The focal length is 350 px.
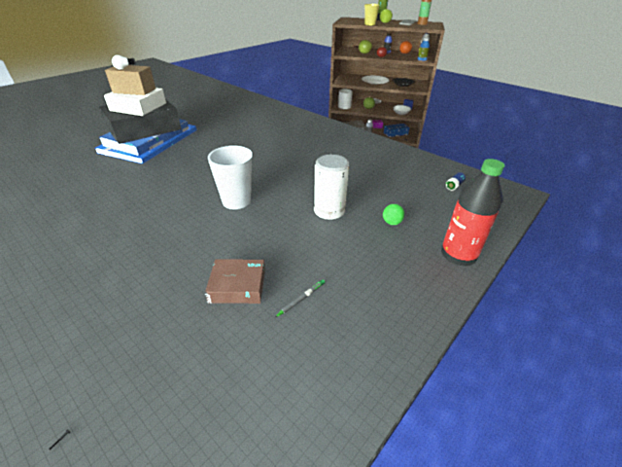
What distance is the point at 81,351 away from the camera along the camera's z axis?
49.2 centimetres

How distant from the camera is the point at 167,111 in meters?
0.940

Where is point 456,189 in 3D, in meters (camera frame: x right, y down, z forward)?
(0.351, -0.107, 0.835)

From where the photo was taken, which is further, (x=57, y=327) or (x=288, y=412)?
(x=57, y=327)

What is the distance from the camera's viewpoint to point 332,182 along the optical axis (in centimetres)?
67.3

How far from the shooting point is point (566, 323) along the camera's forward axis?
4.943ft

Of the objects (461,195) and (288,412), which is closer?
(288,412)

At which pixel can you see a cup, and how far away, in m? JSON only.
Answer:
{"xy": [232, 176], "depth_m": 0.699}

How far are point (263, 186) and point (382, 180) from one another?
29.4 centimetres

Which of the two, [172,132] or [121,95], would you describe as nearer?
[121,95]

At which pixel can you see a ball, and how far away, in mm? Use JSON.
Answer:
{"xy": [394, 214], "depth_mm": 696}

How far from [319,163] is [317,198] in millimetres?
78

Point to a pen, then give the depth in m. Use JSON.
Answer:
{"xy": [300, 298], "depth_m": 0.562}

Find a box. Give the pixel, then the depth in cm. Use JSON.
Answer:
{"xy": [236, 281], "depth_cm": 56.1}

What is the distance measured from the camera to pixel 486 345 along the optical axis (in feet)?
4.649

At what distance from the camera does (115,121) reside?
2.874ft

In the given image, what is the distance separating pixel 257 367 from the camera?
0.477m

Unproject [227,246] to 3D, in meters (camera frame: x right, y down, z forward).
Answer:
(-0.160, 0.025, 0.667)

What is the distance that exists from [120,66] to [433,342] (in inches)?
37.40

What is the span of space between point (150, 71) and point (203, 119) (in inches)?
10.00

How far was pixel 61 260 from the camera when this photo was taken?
0.633 metres
